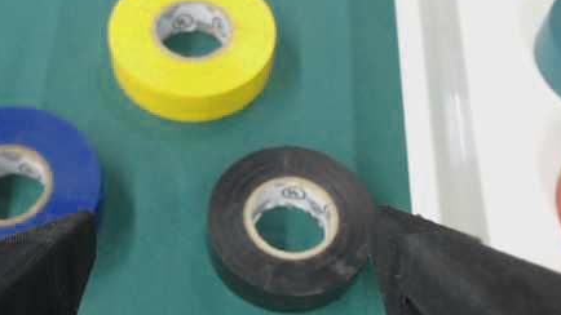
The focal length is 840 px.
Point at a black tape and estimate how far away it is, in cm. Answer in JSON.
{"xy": [275, 283], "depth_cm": 31.2}
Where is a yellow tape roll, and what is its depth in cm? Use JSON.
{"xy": [179, 88], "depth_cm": 35.3}
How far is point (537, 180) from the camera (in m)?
0.358
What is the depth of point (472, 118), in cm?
37.2
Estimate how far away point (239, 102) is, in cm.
36.5
